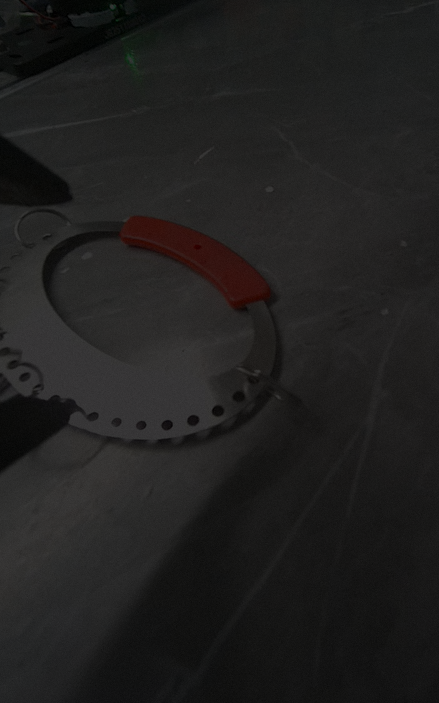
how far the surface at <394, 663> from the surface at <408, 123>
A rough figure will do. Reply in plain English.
About 25 cm, straight-line.
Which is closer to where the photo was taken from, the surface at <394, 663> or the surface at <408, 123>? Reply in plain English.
The surface at <394, 663> is closest.
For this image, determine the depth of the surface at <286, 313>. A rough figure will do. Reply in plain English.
Around 17 cm.
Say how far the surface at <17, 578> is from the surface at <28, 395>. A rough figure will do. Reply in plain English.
Looks like 6 cm.
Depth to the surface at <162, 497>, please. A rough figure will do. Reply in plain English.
Somewhere near 14 cm.
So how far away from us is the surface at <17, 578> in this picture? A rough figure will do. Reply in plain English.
Estimated at 14 cm.
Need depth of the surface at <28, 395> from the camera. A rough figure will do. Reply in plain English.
Approximately 17 cm.
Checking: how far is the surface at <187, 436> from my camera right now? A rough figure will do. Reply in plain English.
Close to 15 cm.
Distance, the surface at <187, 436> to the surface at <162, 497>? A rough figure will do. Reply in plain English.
It's about 2 cm.
